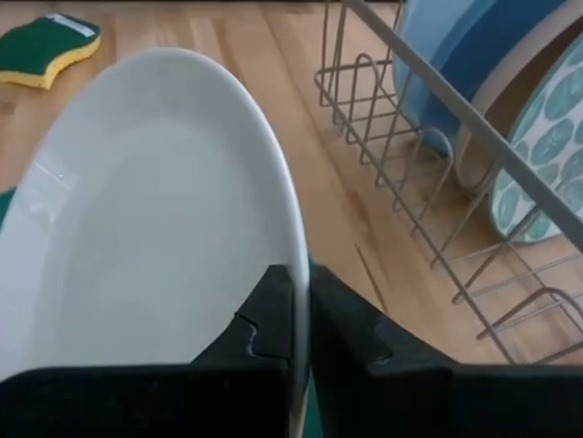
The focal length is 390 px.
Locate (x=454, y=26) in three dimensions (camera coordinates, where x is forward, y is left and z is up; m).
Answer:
(0.280, -0.114, 0.135)

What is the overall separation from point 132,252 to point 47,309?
1.96 inches

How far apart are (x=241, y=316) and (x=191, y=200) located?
90 mm

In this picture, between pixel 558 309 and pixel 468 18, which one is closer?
pixel 468 18

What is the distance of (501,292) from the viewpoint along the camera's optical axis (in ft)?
1.029

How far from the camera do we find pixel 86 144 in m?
0.182

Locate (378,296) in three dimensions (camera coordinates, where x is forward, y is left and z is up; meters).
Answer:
(0.297, -0.064, -0.057)

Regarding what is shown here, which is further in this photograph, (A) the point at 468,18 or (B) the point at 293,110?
(B) the point at 293,110

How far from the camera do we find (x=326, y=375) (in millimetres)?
79

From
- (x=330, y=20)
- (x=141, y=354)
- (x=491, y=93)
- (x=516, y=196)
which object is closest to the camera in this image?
(x=141, y=354)

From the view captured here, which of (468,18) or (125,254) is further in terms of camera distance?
(468,18)

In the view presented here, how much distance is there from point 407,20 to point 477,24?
46mm

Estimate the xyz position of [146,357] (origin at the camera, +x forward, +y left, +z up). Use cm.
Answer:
(15.1, 5.6, -5.3)

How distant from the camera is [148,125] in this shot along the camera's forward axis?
171 mm

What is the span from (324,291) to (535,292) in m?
0.295

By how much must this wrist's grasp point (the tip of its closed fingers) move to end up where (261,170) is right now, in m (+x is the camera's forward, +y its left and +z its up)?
(0.018, 0.016, 0.034)

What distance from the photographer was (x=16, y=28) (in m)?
0.401

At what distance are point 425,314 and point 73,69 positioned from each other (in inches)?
16.41

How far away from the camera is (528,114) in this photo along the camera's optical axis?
0.767ft

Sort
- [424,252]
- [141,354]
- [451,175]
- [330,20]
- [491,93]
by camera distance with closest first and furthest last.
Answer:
[141,354]
[491,93]
[424,252]
[451,175]
[330,20]

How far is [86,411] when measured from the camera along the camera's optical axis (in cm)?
3.5

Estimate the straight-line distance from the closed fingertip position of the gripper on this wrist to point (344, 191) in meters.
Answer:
0.255

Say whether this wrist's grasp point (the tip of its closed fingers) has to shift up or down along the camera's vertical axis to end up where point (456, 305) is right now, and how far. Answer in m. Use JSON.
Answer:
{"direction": "down", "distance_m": 0.047}

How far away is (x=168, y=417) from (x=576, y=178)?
351mm

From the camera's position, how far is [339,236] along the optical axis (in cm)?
32.6

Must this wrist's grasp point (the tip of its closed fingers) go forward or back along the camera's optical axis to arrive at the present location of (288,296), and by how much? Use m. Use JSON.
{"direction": "back", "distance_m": 0.024}

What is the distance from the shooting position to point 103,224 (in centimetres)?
17.7
